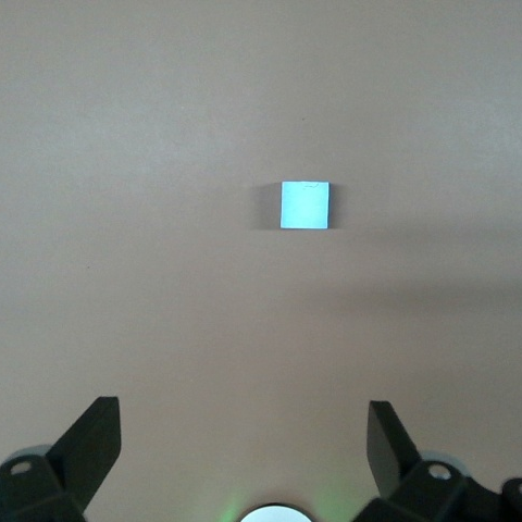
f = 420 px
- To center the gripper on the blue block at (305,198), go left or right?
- right
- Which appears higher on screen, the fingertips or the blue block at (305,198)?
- the blue block at (305,198)
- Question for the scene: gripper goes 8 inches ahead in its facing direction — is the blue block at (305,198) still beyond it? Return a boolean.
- true
